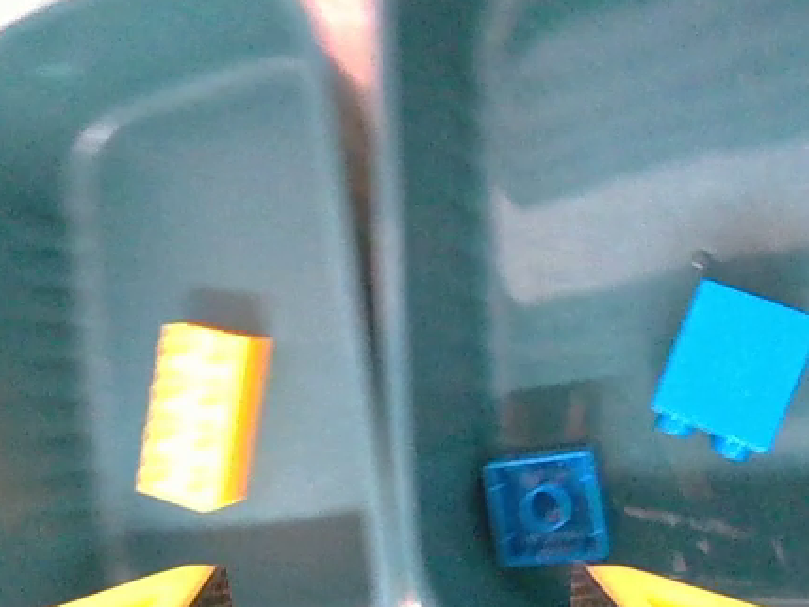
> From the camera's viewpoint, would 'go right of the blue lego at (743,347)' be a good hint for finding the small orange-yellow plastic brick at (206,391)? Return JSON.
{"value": "no"}
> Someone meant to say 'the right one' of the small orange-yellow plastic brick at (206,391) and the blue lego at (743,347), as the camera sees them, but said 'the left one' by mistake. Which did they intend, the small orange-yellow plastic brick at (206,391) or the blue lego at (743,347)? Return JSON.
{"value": "the blue lego"}
